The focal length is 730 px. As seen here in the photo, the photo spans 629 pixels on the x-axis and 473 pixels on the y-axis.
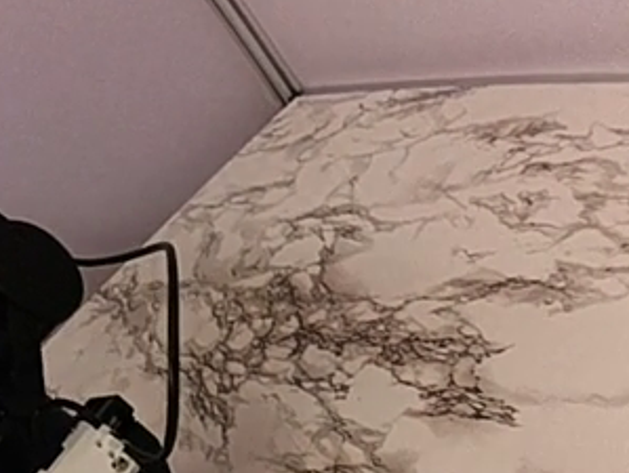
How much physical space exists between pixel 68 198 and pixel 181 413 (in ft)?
1.308

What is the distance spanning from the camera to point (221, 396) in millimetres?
515

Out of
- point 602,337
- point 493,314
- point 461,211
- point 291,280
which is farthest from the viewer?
point 291,280

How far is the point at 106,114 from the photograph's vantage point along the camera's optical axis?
84.5 centimetres

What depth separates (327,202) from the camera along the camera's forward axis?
0.658 meters

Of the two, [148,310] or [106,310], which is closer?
[148,310]

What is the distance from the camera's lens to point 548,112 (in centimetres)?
58.5

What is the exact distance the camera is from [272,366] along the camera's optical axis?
1.679 ft

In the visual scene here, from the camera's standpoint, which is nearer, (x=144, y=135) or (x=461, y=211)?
(x=461, y=211)

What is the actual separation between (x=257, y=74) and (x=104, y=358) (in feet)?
1.573

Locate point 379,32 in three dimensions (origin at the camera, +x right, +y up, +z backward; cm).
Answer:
(7.7, 22.8, -79.6)

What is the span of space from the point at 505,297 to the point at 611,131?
0.174m

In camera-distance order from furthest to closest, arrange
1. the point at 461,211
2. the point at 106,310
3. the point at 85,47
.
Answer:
the point at 85,47 > the point at 106,310 > the point at 461,211

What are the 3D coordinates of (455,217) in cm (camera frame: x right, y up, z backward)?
(10.6, 1.5, -54.0)

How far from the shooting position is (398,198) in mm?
602

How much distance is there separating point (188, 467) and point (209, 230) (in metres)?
0.325

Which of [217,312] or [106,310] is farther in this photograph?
[106,310]

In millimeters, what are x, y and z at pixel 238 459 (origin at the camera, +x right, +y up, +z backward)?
(-47, -144, -453)

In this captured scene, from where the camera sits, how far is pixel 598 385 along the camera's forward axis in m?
0.356

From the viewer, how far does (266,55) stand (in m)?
0.956

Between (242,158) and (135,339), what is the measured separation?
0.950 ft

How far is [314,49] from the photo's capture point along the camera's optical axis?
902mm

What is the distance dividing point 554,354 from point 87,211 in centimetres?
61.3
